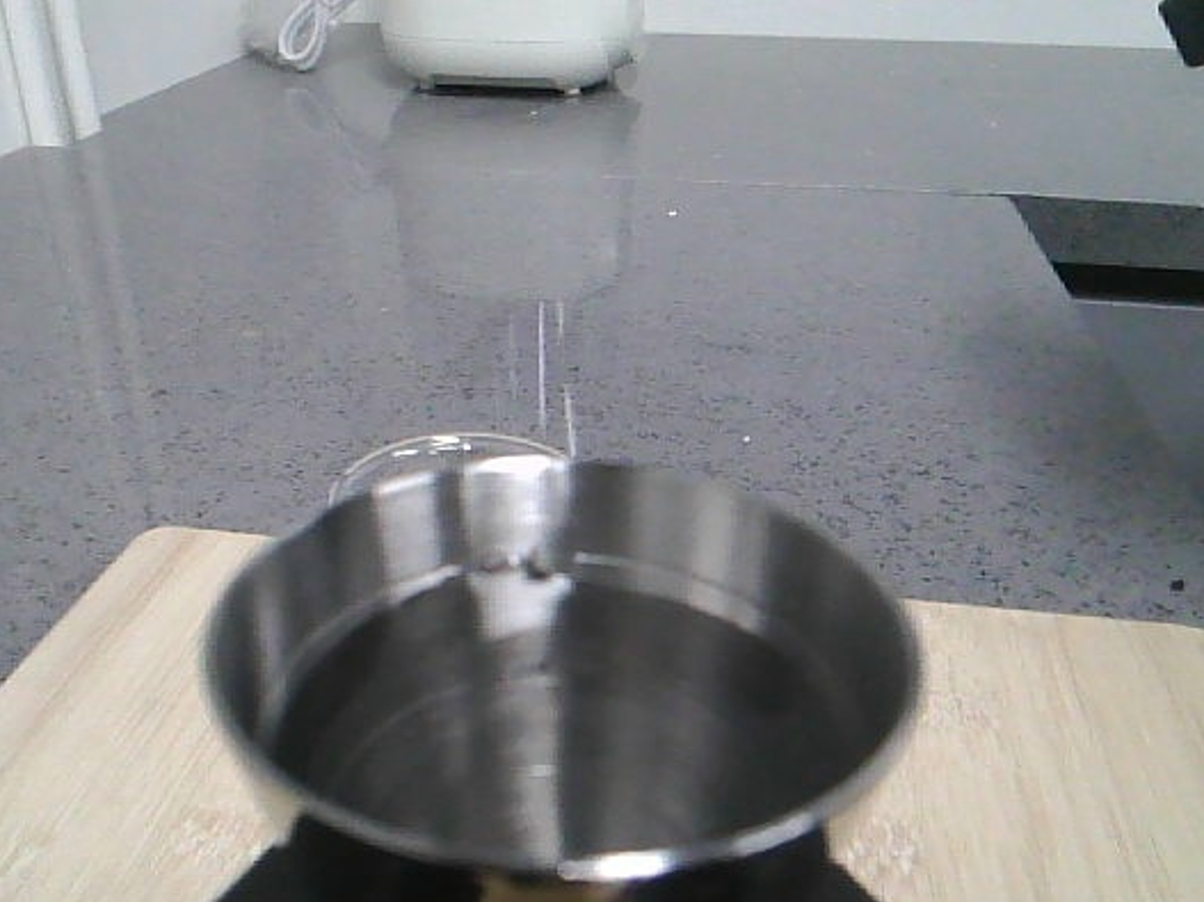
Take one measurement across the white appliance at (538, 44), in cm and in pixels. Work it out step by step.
Actual size: about 20.8 cm
Endpoints: (384, 44), (640, 44)
Size in the image = 640 - 384 = 256 px
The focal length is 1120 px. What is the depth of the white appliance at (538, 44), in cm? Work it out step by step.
Depth = focal length * actual size / size in the image = 1120 * 20.8 / 256 = 91.0 cm
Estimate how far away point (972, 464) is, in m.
0.383
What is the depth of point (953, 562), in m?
0.330
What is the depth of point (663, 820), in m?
0.110
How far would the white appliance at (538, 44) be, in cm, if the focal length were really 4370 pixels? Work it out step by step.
Depth = focal length * actual size / size in the image = 4370 * 20.8 / 256 = 355.1 cm
